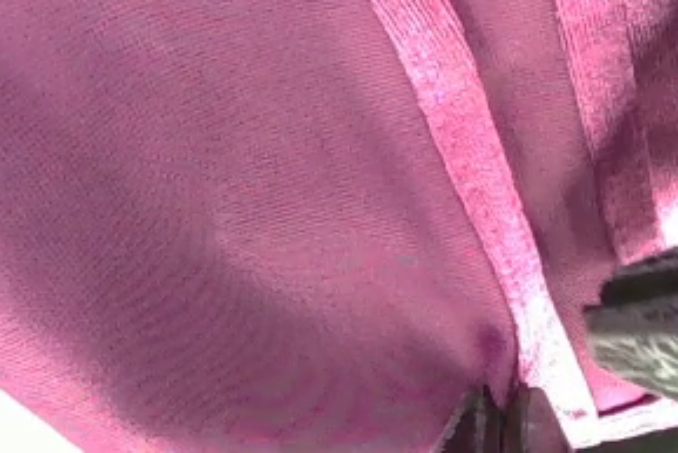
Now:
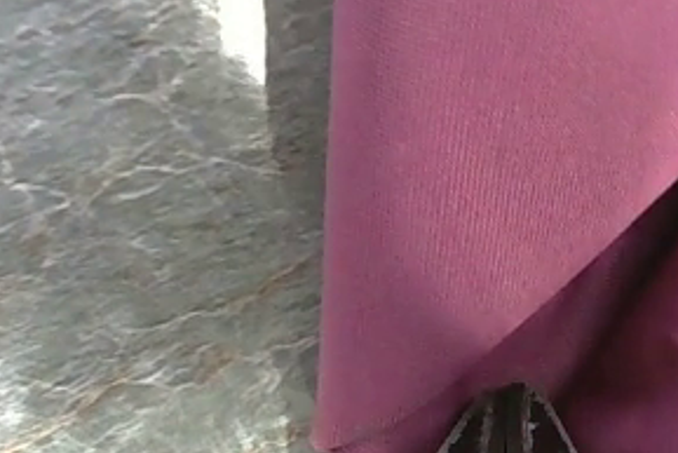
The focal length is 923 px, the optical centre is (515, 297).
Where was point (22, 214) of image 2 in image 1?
out of view
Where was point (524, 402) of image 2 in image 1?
moved
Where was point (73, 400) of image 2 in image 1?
out of view
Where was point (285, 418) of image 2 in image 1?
out of view
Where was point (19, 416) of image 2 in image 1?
out of view
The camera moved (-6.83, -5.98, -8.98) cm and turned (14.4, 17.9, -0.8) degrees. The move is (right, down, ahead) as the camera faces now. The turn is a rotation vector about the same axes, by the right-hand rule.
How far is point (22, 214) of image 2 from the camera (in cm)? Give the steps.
Same point in image 1: out of view, so can't triangulate
Depth by eye ≈ 10.1 cm
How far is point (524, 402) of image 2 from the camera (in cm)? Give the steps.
Same point in image 1: it moved, so can't triangulate
Depth by eye ≈ 13.5 cm
